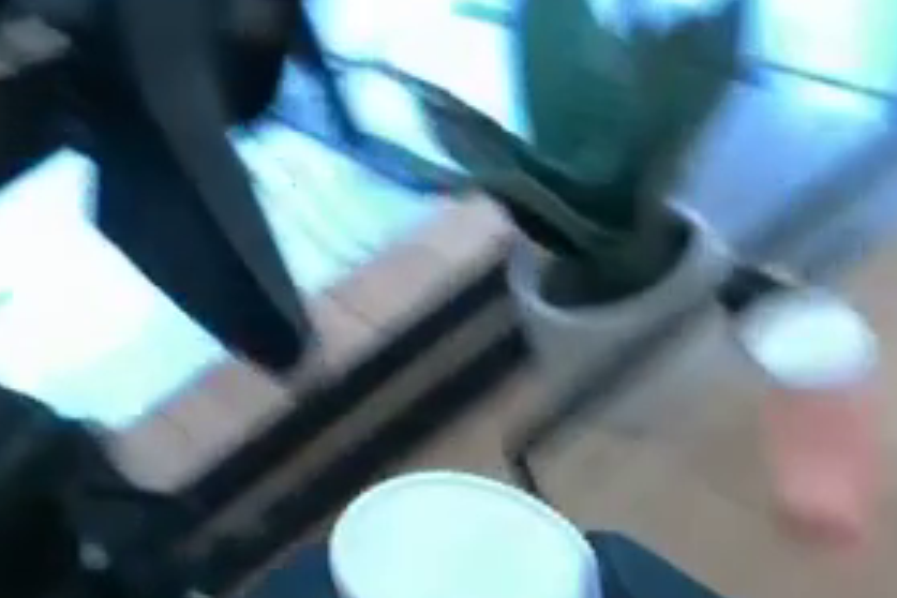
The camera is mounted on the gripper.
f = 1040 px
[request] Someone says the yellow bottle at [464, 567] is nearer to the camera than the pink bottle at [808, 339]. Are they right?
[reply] yes
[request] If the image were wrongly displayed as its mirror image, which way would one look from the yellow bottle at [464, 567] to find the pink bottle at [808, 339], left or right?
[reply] left
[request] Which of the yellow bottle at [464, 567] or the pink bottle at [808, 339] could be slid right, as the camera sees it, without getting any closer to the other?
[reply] the pink bottle
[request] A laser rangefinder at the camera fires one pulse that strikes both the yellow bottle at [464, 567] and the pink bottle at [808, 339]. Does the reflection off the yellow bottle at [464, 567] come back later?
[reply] no
